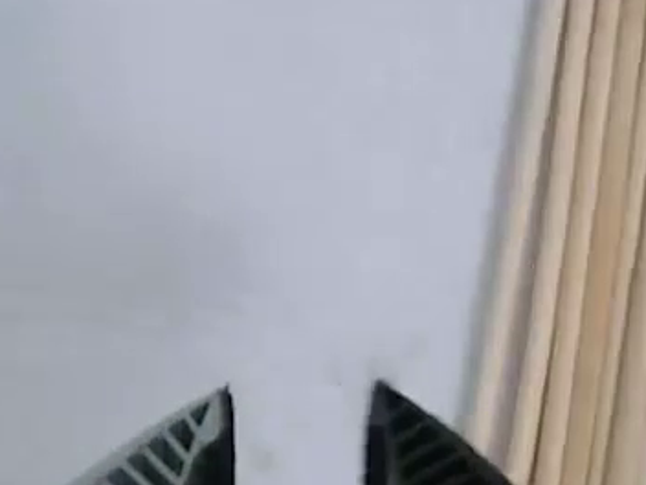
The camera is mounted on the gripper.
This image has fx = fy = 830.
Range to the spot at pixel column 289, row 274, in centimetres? 19.6 cm
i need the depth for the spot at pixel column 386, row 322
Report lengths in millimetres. 192 mm
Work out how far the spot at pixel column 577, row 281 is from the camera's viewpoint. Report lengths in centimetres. 18.6 cm
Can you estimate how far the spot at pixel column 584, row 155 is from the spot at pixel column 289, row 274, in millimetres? 70 mm
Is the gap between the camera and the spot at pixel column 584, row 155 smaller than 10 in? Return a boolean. True
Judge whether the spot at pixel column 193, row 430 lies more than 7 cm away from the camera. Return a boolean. True
